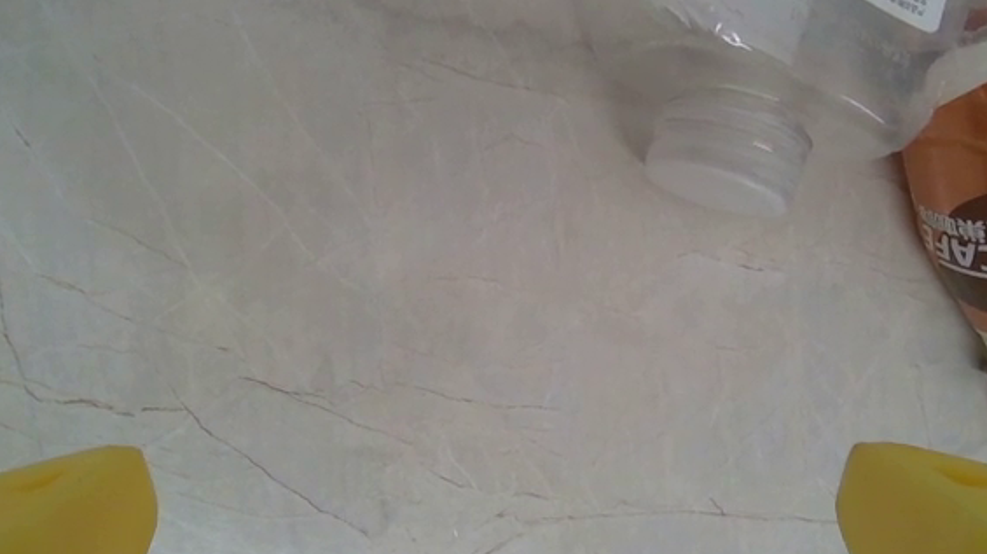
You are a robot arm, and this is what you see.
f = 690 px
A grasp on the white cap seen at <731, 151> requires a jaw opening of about 3.9 centimetres.
